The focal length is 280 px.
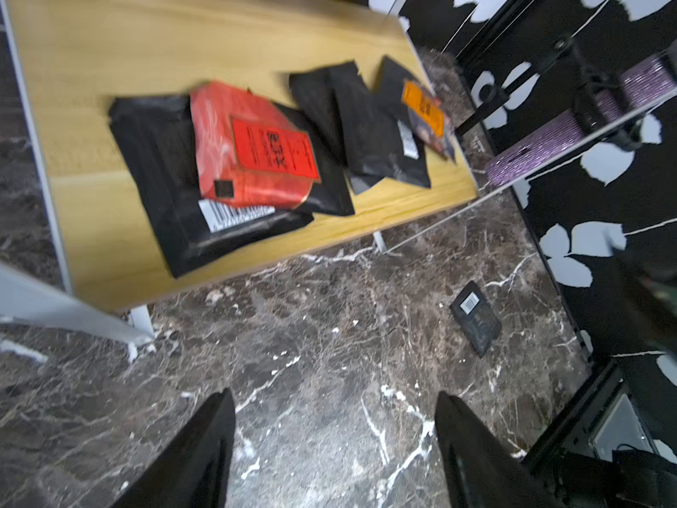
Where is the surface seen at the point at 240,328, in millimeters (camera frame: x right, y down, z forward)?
(-98, 70, 293)

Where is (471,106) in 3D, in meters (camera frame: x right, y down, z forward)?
(0.304, -0.318, 0.636)

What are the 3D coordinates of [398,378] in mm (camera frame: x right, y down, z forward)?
(75, 144, 355)

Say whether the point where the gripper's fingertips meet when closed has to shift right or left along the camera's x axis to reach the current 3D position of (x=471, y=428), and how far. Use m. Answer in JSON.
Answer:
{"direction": "right", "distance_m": 0.033}

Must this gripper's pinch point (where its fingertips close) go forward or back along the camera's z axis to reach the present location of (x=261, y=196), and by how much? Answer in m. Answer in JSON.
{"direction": "forward", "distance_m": 0.050}

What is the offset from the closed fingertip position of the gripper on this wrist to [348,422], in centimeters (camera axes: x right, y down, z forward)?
(0.8, 12.2, 21.6)

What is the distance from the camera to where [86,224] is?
0.408 feet

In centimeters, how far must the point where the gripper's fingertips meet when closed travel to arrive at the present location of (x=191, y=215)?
10.7

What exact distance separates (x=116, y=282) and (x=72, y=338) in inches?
6.73

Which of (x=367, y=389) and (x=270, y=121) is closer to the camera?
(x=270, y=121)

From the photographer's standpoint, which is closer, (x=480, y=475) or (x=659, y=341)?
(x=480, y=475)

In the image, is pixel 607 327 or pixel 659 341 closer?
pixel 659 341

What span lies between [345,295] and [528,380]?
1.150 feet

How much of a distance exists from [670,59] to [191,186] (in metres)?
0.398

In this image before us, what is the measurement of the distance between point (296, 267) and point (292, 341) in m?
0.079

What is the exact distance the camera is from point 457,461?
0.254ft

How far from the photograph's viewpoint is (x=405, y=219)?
8.34 inches

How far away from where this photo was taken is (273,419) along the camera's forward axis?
282 millimetres

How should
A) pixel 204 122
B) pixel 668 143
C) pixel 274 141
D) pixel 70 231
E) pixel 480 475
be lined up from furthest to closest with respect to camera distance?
pixel 668 143 → pixel 274 141 → pixel 204 122 → pixel 70 231 → pixel 480 475

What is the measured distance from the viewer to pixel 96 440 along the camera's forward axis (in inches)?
8.86

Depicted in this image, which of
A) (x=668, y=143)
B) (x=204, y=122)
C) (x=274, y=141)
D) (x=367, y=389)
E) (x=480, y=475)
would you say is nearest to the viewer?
(x=480, y=475)

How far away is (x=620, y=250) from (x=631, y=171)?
0.471ft

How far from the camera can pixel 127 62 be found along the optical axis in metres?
0.151

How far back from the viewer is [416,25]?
1.901ft

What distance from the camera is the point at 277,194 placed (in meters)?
0.152

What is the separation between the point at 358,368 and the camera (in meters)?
0.336

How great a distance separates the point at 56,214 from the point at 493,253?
1.853 ft
